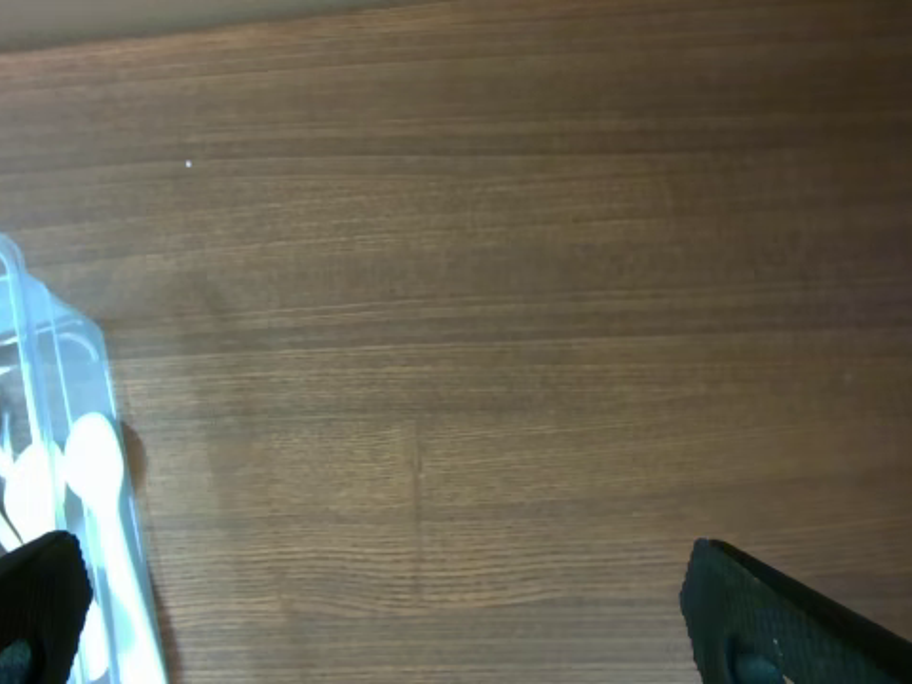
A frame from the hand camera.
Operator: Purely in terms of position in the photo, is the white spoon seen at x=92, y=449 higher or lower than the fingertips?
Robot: Higher.
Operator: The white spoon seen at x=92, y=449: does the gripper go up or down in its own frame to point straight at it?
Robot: Down.
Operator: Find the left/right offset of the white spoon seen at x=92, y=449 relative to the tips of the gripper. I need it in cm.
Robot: Left by 16.4cm.
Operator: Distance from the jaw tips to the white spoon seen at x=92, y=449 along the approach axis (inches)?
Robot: 8.4in.
